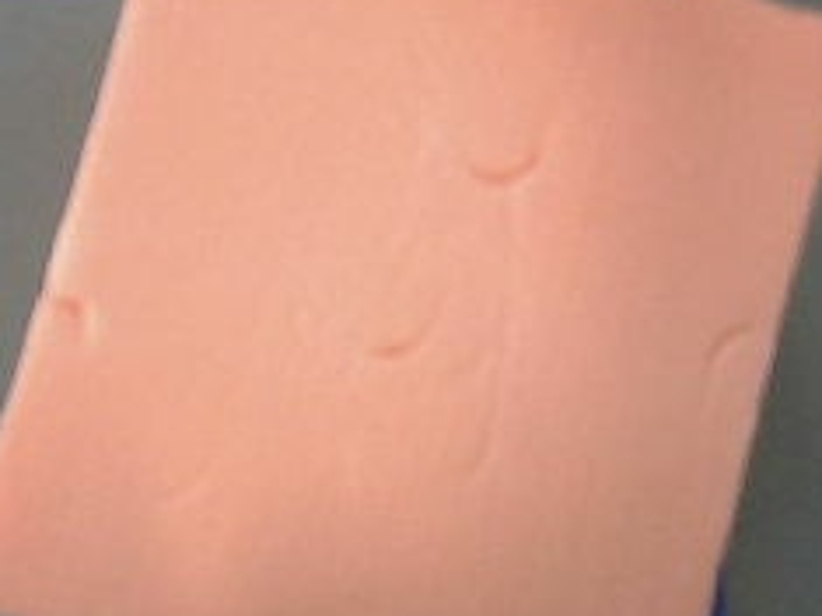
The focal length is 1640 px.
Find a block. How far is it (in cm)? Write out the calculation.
Pixel: (379, 414)
Opposite edges: (69, 211), (757, 399)
Size in the image = sqrt((757 - 69)^2 + (399 - 211)^2) = 713 px
True size ≈ 5.7 cm
Distance from the camera = focal length * true size / size in the image = 1640 * 5.7 / 713 = 13.1 cm
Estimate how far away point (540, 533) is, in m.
0.13
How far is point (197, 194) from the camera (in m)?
0.13
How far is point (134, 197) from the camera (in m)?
0.13
